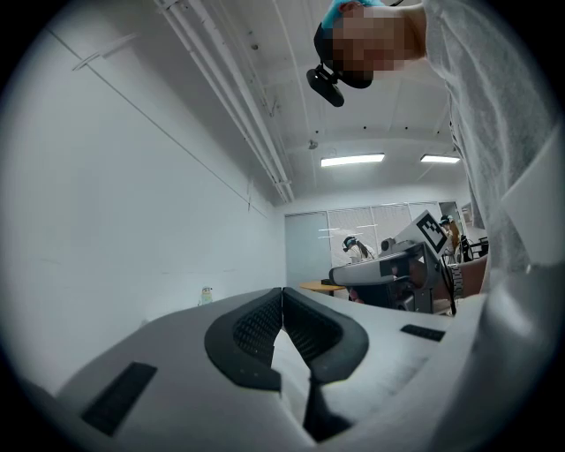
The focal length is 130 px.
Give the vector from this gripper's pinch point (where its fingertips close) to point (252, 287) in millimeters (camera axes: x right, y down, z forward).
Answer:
(-465, 950, 1872)

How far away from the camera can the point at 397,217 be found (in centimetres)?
275.9

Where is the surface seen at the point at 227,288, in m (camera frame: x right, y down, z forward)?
(-0.646, 0.760, 1.434)

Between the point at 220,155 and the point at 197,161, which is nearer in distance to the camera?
the point at 197,161

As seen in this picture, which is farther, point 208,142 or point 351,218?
point 351,218

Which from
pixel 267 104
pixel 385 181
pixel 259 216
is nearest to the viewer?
pixel 267 104

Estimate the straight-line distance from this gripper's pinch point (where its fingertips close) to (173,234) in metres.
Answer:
1.180

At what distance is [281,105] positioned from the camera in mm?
2039

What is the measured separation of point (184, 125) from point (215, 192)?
0.807m

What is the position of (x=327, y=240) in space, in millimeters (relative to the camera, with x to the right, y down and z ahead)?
(1118, 383, 3091)

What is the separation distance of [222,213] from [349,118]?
9.933 ft

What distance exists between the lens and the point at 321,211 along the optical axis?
332.5 centimetres

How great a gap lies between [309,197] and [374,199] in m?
1.749

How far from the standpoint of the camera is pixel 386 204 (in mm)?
2905

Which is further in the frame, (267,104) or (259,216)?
(259,216)

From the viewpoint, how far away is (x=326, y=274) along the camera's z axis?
289.1cm

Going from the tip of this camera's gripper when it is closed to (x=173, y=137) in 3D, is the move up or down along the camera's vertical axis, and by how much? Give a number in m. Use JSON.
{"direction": "up", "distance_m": 0.845}

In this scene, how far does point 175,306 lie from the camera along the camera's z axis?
0.778 m

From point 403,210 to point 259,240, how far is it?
11.988ft

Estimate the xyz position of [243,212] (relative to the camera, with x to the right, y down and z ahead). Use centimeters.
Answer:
(-60.4, -19.6, 204.1)

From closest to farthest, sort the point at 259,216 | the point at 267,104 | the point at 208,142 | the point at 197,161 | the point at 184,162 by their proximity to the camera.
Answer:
the point at 184,162 → the point at 197,161 → the point at 208,142 → the point at 267,104 → the point at 259,216

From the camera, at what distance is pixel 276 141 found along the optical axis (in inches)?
88.74

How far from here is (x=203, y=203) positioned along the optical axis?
126.1 cm

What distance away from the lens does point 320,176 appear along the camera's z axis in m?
3.561

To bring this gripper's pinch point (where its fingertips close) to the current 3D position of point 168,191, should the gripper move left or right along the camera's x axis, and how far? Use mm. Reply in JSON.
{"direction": "left", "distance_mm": 924}

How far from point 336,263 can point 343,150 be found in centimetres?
269.6

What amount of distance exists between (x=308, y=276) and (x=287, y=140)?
3.278m
